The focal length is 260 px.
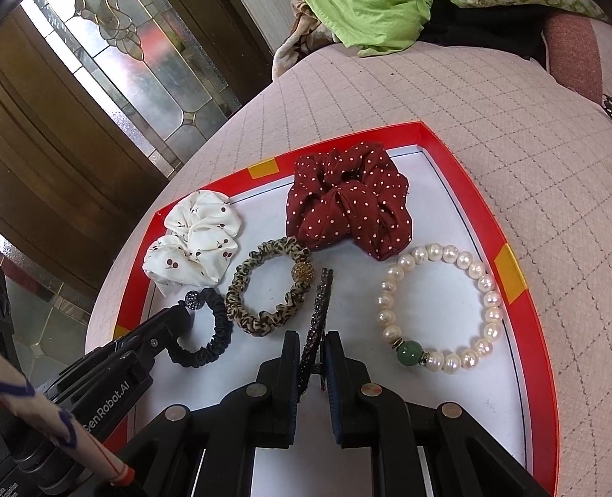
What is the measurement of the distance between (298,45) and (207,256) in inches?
24.01

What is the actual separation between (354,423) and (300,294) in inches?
3.41

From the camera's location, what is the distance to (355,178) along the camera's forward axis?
162 mm

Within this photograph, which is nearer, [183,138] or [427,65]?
[427,65]

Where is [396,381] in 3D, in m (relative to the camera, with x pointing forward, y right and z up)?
(0.106, 0.043, -0.061)

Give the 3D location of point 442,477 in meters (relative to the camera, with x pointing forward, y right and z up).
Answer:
(0.042, 0.037, -0.060)

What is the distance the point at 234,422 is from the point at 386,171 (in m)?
0.160

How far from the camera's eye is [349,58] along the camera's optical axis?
379 millimetres

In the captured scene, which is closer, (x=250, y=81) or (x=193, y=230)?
(x=193, y=230)

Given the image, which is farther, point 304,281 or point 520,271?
point 304,281

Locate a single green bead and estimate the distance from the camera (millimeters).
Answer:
(410,353), 103 millimeters

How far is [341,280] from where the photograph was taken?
14.7 centimetres

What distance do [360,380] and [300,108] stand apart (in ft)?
1.133

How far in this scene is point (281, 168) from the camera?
21.3cm

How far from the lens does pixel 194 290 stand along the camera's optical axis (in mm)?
183

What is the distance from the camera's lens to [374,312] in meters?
0.129

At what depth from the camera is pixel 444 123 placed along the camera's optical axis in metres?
0.209

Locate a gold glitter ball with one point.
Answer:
[302, 272]

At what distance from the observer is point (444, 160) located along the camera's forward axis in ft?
0.503
